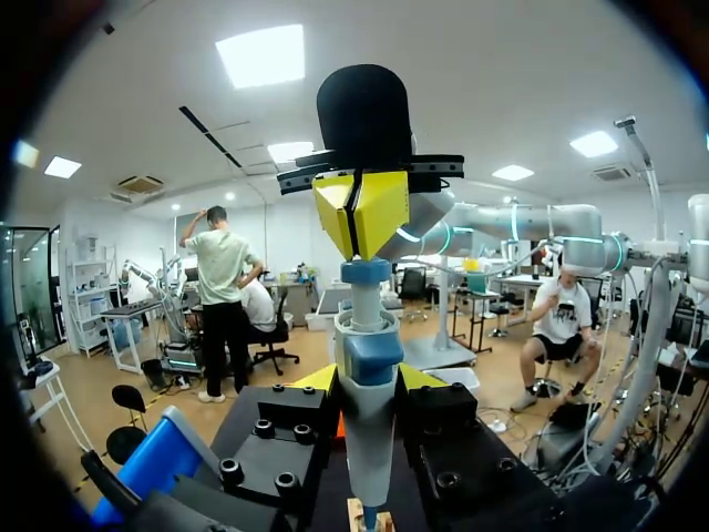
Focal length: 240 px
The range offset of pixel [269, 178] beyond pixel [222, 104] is seven feet.
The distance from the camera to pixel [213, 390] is five feet.
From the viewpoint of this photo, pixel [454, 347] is eight feet away.
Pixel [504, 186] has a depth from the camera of fourteen feet.
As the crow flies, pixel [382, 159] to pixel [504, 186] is eighteen feet.
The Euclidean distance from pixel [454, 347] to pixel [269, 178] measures twelve feet.
